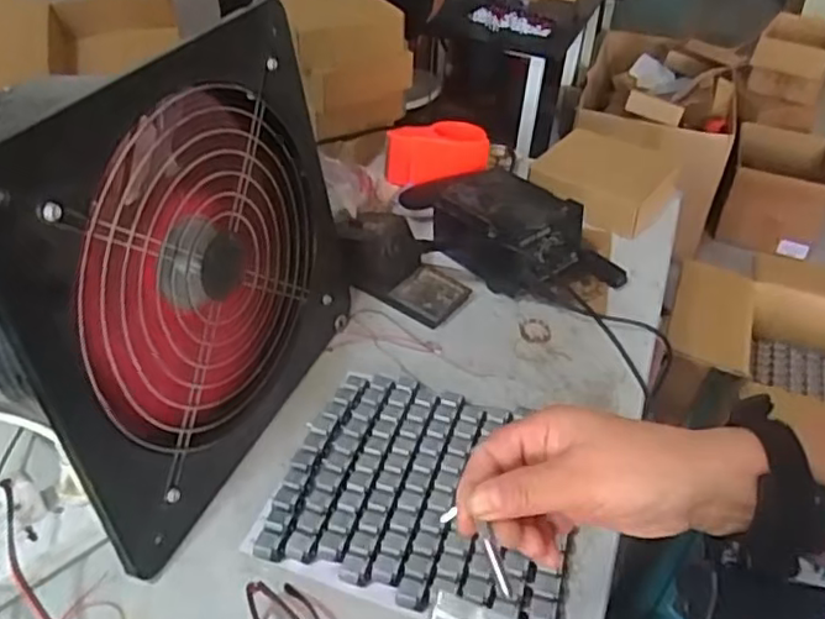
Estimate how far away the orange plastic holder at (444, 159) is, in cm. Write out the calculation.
Edge pixels: (385, 160), (490, 143)
Real size ≈ 15.0 cm
Size in the image = √((490 − 385)² + (160 − 143)²) = 106 px
Focal length ≈ 730 px
Depth = focal length × real size / size in the image = 730 × 15.0 / 106 = 103.3 cm
